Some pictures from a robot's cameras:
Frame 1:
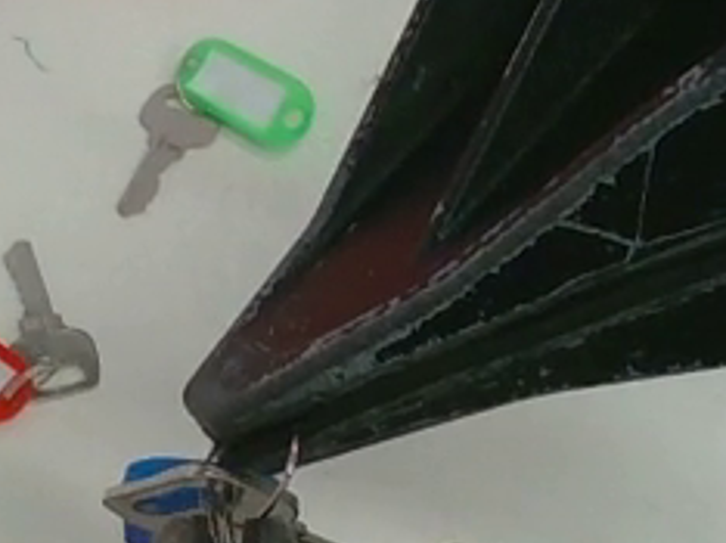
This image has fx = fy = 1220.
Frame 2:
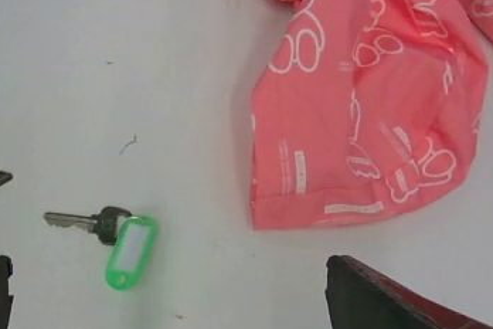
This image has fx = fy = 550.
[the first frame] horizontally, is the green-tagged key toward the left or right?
left
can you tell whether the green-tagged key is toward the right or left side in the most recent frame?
left
